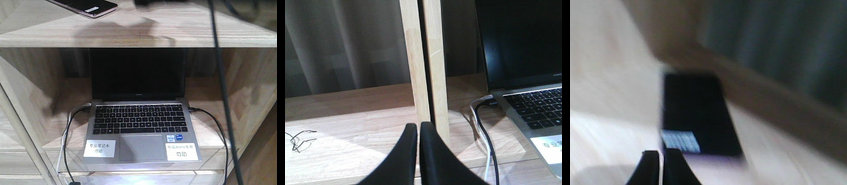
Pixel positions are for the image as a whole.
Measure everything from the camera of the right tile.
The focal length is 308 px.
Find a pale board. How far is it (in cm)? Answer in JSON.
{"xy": [587, 112], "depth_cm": 32.7}
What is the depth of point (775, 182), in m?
0.26
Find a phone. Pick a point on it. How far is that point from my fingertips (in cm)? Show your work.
Where the fingertips would meet: pixel (663, 173), depth ≈ 12.0 cm
Phone: pixel (699, 112), depth ≈ 33.6 cm
Ahead = object depth - fingertip depth = 33.6 - 12.0 = 21.6 cm
Right of the fingertips ≈ 3.9 cm
Down from the fingertips ≈ -1.3 cm
Distance = sqrt(ahead^2 + right^2 + down^2) = sqrt(21.6^2 + 3.9^2 + (-1.3)^2) = 22.0 cm
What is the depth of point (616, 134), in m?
0.30
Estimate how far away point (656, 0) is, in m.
0.42
